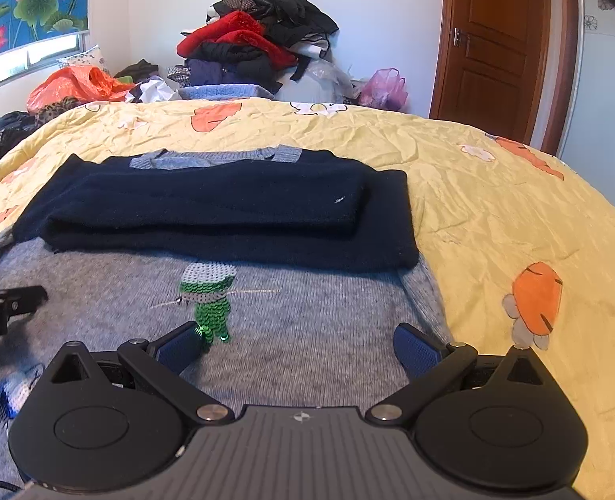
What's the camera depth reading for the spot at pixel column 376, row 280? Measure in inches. ~6.9 inches.
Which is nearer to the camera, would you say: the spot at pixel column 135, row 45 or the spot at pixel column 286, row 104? The spot at pixel column 286, row 104.
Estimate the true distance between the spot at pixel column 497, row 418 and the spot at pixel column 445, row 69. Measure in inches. ~90.0 inches.
